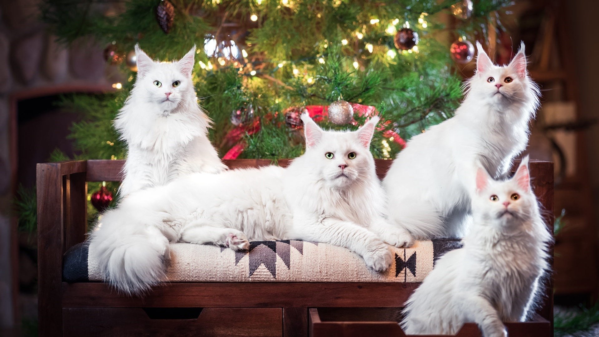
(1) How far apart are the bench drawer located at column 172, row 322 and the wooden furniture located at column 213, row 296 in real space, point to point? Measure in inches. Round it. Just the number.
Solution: 4
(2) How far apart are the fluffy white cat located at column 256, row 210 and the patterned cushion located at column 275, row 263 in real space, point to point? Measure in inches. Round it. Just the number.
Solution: 6
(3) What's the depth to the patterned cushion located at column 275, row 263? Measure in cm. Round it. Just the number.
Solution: 134
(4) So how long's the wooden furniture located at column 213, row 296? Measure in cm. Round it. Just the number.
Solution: 108
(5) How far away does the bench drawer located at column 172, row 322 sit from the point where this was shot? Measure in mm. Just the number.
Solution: 1346
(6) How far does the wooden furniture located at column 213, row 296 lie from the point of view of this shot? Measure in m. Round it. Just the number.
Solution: 1.35
